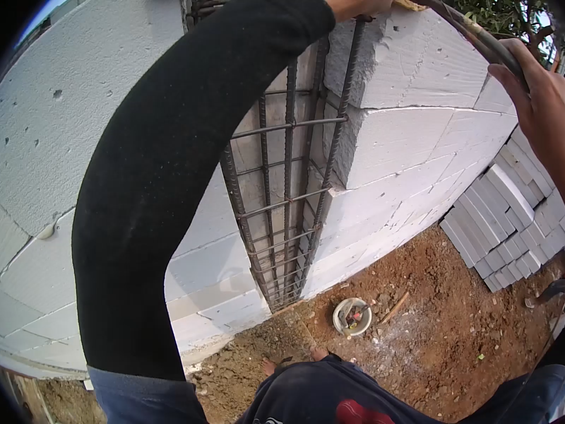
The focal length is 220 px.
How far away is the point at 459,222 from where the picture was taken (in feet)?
4.59

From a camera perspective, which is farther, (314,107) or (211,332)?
(211,332)

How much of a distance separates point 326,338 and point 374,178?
120.6cm

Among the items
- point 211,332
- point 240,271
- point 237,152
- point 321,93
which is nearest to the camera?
point 321,93

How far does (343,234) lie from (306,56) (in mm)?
531

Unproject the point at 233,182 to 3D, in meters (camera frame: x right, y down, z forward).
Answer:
(-0.069, -0.041, 0.297)

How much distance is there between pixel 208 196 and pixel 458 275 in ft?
6.50

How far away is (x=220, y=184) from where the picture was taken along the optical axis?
28.9 cm

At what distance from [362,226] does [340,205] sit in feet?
0.83

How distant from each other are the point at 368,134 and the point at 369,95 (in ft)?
0.27

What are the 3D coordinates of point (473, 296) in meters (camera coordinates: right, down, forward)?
(1.584, 0.689, 1.175)

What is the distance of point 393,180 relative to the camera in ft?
1.70

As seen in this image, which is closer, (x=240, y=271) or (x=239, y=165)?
(x=239, y=165)

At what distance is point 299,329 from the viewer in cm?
126.2

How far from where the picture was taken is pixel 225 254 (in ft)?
1.44

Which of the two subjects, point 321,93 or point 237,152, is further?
point 237,152

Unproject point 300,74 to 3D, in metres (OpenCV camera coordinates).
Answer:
(0.025, -0.225, 0.300)

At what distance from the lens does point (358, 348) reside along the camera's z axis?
1.17 metres

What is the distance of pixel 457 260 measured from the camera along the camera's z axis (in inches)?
55.27

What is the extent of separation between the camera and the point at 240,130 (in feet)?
1.11

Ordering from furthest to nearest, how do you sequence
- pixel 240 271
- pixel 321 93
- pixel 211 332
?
1. pixel 211 332
2. pixel 240 271
3. pixel 321 93

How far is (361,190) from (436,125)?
0.25m

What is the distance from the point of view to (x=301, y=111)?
1.188 feet
